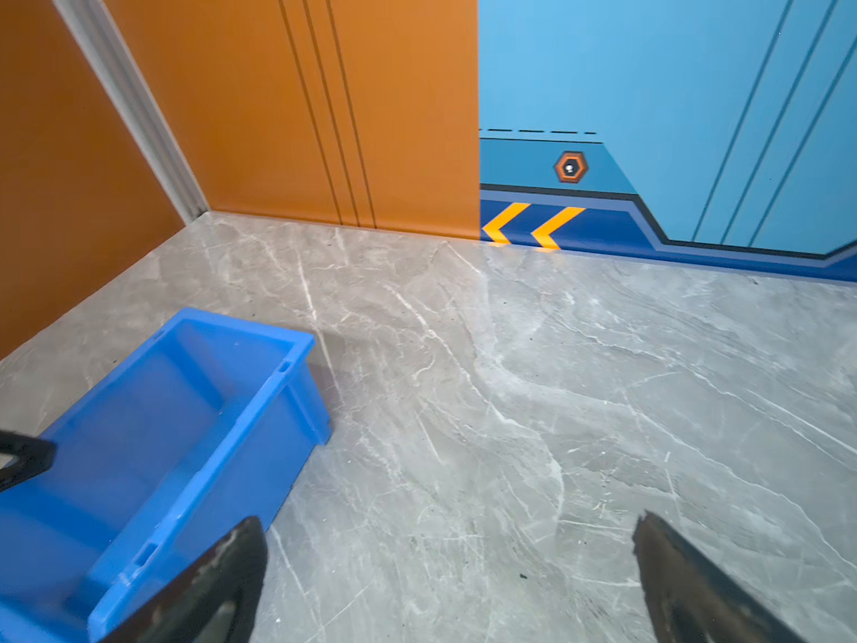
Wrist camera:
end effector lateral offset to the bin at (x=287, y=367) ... left by 5.3 inches
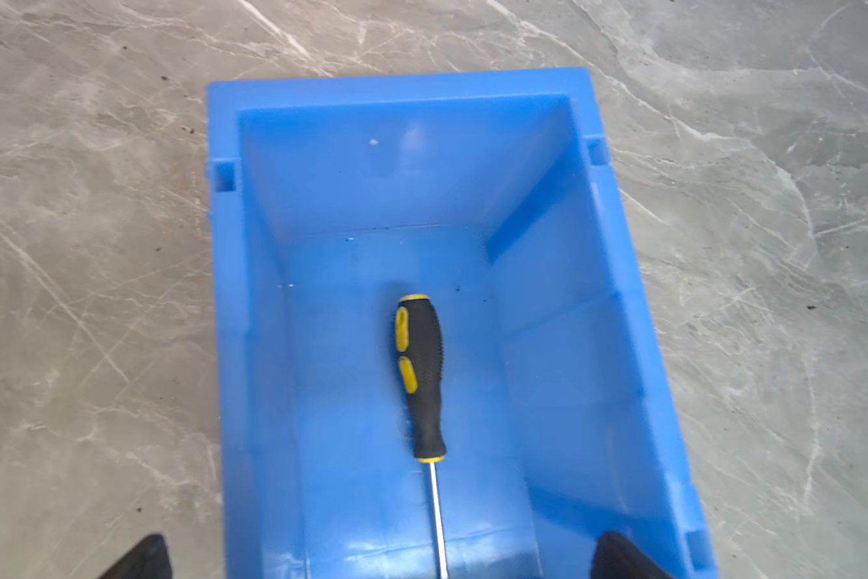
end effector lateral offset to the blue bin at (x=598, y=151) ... right by 3.4 inches
